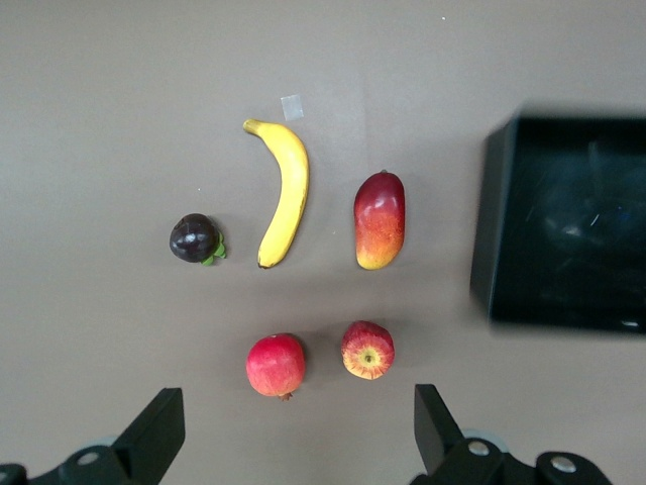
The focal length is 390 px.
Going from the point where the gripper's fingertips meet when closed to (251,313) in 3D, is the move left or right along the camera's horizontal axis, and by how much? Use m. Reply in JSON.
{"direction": "left", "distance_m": 0.093}

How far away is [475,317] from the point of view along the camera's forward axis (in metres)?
0.534

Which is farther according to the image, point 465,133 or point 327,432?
point 327,432

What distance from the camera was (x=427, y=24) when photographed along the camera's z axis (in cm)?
47.9

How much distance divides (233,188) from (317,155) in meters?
0.120

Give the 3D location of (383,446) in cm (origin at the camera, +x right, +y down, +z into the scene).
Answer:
(8.3, 29.2, 57.1)

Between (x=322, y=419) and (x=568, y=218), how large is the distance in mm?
437

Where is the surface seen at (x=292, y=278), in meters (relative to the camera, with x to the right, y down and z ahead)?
(-0.046, 0.043, 0.536)

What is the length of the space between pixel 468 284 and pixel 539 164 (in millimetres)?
179

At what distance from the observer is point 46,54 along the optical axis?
0.501m

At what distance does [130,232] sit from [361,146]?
335mm

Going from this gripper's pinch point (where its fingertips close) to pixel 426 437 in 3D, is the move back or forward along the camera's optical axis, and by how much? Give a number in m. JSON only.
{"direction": "back", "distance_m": 0.032}

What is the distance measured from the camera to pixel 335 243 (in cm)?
52.6

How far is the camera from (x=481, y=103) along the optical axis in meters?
0.492

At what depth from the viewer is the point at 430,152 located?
0.503m

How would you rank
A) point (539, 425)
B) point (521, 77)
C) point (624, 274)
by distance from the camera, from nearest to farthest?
point (521, 77) < point (624, 274) < point (539, 425)

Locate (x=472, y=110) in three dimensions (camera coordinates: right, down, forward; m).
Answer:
(0.186, -0.173, 0.493)

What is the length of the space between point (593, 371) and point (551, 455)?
553 mm

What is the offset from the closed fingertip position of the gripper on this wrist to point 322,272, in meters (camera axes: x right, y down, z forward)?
(0.005, -0.028, 0.369)

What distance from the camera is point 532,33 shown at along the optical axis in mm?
476

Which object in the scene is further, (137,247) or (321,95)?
(137,247)

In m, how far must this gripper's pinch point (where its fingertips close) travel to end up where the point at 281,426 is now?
0.459

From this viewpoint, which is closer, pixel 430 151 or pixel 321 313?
pixel 430 151

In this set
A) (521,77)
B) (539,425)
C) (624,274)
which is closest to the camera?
(521,77)

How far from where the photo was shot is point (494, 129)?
496mm

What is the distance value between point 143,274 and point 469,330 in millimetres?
459

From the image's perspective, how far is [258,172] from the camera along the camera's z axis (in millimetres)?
515
